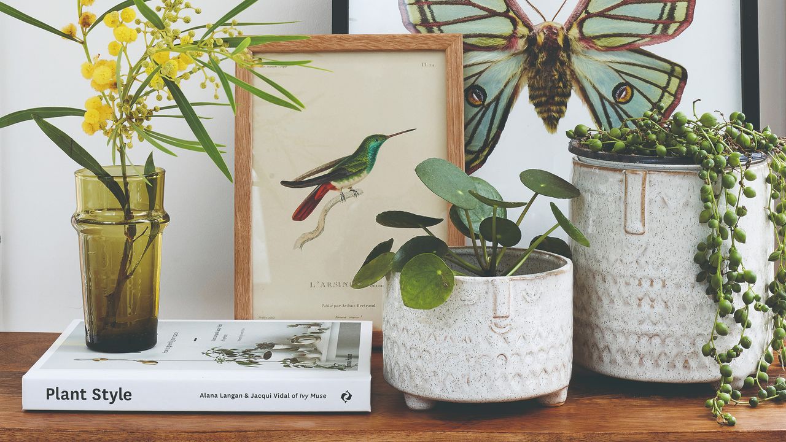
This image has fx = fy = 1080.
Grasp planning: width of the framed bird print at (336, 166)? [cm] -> Around 19.1 cm
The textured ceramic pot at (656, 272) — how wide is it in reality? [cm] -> Around 14.1 cm
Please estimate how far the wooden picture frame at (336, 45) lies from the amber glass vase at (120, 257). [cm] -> Around 22.3 cm
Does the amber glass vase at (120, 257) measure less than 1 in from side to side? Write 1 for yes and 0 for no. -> 0
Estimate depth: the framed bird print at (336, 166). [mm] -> Around 804 mm
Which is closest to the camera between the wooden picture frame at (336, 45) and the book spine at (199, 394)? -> The book spine
